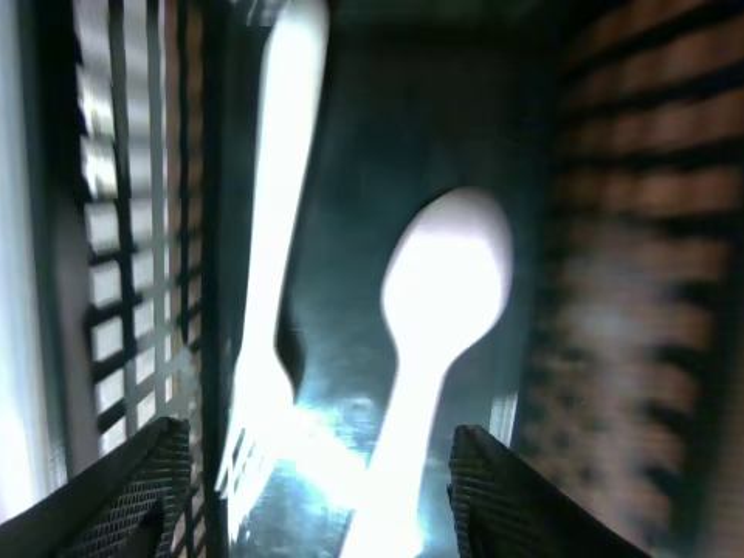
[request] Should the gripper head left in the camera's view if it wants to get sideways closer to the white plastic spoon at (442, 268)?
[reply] no
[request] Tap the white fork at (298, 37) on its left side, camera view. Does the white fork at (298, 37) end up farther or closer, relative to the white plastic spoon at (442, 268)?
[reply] closer
